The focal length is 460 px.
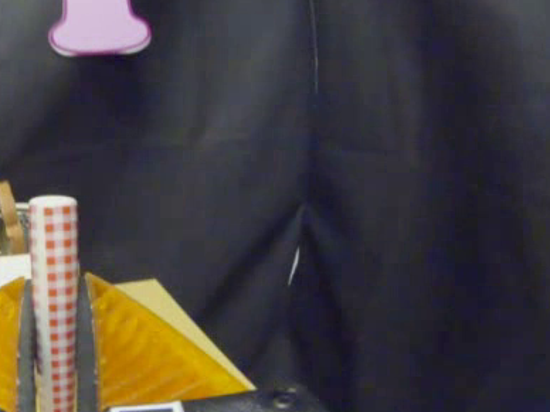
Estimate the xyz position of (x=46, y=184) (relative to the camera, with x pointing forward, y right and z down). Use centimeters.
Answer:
(65.5, -35.7, -3.2)

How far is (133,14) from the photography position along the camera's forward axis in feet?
2.15

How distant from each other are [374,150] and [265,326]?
20.10 inches

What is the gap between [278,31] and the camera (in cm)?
81.6

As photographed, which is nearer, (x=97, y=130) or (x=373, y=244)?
(x=97, y=130)

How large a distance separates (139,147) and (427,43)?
20.21 inches

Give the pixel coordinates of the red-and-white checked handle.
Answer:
[53,306]

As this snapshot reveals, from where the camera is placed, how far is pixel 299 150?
35.75 inches

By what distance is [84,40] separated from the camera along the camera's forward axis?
0.62 meters

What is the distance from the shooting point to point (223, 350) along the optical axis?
100.6 centimetres

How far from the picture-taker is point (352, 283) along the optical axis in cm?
85.6

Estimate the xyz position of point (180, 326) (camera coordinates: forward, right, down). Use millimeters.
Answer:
(589, -109, 185)

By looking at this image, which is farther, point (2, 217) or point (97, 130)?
point (97, 130)

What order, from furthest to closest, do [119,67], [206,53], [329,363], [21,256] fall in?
[329,363] > [206,53] > [119,67] > [21,256]

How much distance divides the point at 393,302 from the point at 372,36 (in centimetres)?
50.3

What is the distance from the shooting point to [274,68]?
0.83 metres

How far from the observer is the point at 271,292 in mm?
1001

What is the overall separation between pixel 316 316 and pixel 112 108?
636mm
